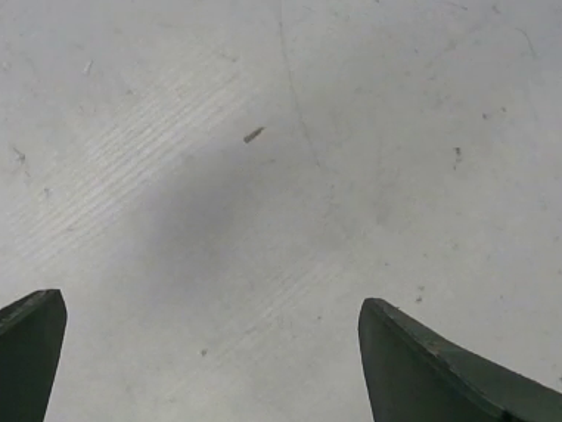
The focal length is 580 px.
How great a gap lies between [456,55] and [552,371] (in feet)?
0.627

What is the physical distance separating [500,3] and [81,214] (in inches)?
9.87

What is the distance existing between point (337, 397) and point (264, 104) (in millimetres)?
170

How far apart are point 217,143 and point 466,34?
0.146 meters

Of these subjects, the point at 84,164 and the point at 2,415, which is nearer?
the point at 2,415

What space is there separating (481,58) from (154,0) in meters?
0.177

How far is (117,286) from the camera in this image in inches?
12.18

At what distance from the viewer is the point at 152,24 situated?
0.985 feet

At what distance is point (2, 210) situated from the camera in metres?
0.297

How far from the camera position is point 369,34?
31.7cm

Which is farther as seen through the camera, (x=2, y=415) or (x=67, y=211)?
(x=67, y=211)

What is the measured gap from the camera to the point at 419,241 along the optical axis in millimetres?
331

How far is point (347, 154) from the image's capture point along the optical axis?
32.1 cm

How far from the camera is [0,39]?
290 millimetres

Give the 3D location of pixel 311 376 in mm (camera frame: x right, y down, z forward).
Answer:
(17, 95, 330)

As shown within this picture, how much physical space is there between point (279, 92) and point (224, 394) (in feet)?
0.558

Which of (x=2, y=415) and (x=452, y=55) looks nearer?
(x=2, y=415)

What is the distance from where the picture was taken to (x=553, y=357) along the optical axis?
349mm

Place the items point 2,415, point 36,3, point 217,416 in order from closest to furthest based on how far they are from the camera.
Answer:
point 2,415
point 36,3
point 217,416

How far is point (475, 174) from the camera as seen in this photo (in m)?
0.332

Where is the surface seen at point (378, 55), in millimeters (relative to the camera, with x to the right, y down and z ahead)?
(51, -82, 319)

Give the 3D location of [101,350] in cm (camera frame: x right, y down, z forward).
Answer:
(-10.0, 7.7, 31.1)

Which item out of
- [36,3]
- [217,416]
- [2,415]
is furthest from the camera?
[217,416]
